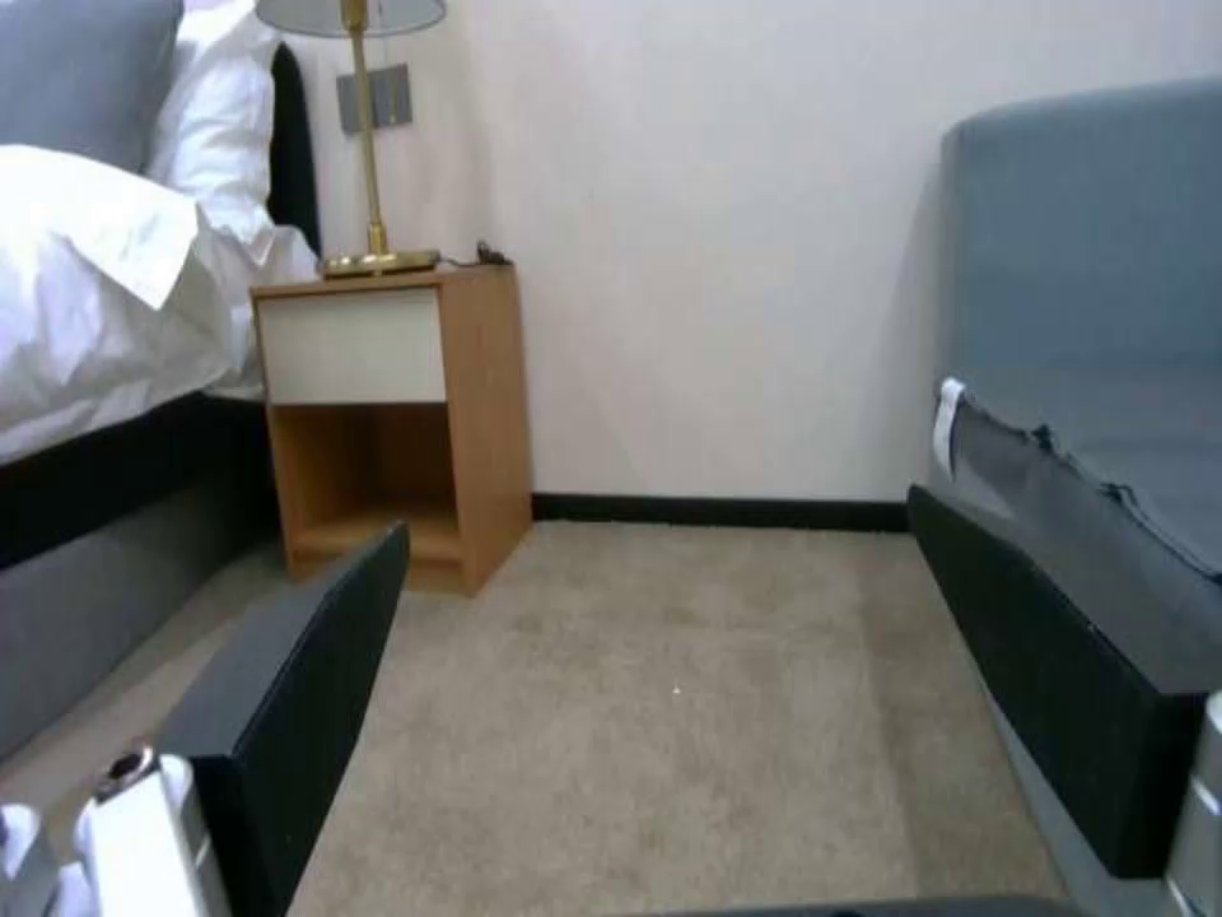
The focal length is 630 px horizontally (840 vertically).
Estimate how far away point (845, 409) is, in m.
1.225
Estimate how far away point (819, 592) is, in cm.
106.6
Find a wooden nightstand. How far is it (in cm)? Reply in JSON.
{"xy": [392, 373], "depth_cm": 107.6}
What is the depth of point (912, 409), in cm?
119.4
